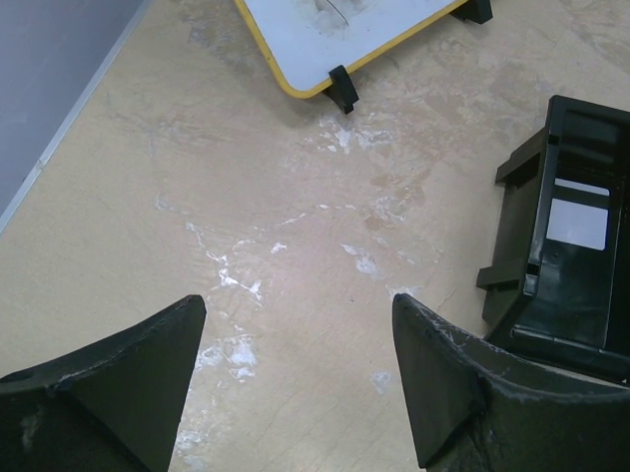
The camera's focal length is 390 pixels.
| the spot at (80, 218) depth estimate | 330 mm |
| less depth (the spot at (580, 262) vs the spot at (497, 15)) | The spot at (580, 262) |
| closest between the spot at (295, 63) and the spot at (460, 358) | The spot at (460, 358) |
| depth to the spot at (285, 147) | 339 mm |
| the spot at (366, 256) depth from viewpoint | 320 mm |
